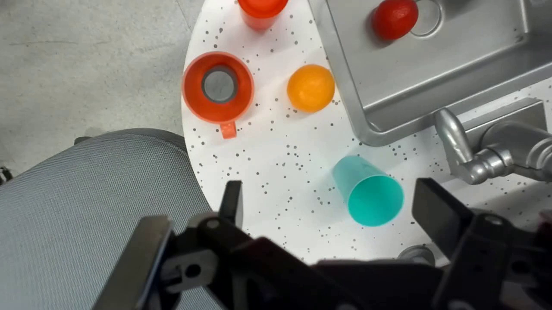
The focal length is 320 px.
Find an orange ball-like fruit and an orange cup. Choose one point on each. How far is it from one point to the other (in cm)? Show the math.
Orange ball-like fruit: at (310, 88), depth: about 26.5 cm
Orange cup: at (194, 97), depth: about 26.2 cm
Offset in the image plane: about 9.7 cm
Depth offset = 26.5 - 26.2 = 0.3 cm
Total distance = sqrt(offset in the image plane^2 + depth offset^2) = sqrt(9.7^2 + 0.3^2) = 9.7 cm
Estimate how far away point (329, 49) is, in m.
0.29
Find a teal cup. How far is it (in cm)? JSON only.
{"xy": [375, 200], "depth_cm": 27.7}
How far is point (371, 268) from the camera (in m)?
0.09
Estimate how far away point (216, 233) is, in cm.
10.5
